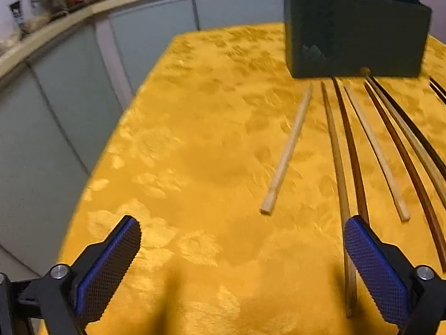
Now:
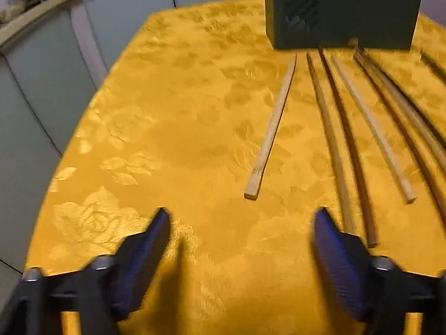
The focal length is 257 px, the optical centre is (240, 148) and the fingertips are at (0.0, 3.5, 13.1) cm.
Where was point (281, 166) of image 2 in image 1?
[294, 187]
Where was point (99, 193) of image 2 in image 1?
[131, 203]
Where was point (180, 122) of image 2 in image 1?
[205, 145]
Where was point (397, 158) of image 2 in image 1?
[397, 181]
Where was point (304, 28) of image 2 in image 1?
[319, 58]
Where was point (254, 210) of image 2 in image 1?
[268, 224]
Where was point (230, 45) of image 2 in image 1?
[251, 72]
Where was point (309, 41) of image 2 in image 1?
[324, 70]
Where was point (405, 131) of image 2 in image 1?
[406, 156]
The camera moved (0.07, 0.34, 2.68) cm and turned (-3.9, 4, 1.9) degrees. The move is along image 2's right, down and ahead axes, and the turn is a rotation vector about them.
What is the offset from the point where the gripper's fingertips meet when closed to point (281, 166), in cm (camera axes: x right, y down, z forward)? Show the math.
Same point in image 1: (294, 187)
Lens distortion: small
Without the rotation = (294, 187) rotated by (3.9, -4, -1.9) degrees = (276, 167)
Disparity in x = 276 - 281 = -5 px, too small to triangulate
Estimated depth ~ 17.0 cm
Right of the camera = (x - centre x) * depth / focal length = (281 - 240) * 17.0 / 257 = 2.7 cm
Down from the camera = (y - centre y) * depth / focal length = (166 - 148) * 17.0 / 257 = 1.2 cm
From the fingertips = (right, down, depth) - fingertips = (2.7, 1.2, 17.0) - (0.0, 3.5, 13.1) = (2.7, -2.3, 3.9) cm
Between the fingers? no
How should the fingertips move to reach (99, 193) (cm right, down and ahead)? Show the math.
Same point in image 1: (131, 203)
Lens distortion: too large to triangulate
Estimated depth ~ 16.4 cm
Right of the camera ~ -10.2 cm
Down from the camera ~ 3.2 cm
From the fingertips = (right, down, depth) - fingertips = (-10.2, 3.2, 16.4) - (0.0, 3.5, 13.1) = (-10.2, -0.3, 3.3) cm
Between the fingers? no
